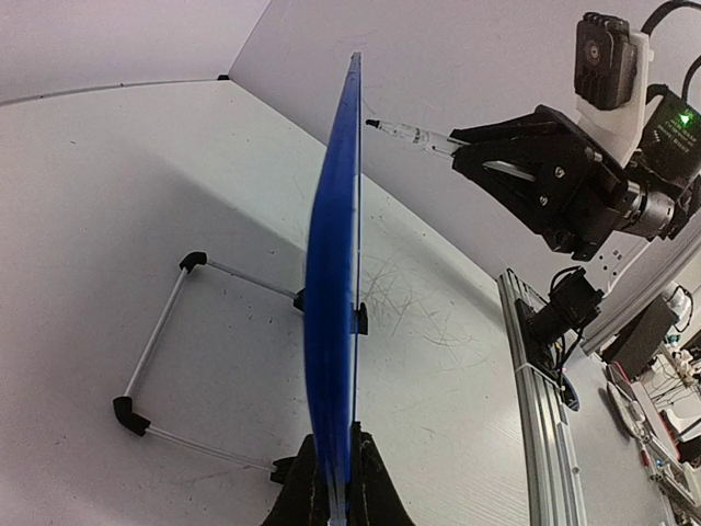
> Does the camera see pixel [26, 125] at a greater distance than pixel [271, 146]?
Nope
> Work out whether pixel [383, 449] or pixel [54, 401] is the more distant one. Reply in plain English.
It's pixel [383, 449].
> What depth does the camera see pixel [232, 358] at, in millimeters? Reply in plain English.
It's roughly 255 millimeters from the lens.
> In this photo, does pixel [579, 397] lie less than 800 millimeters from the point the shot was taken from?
Yep
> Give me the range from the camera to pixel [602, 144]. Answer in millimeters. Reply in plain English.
Estimated at 190 millimeters.
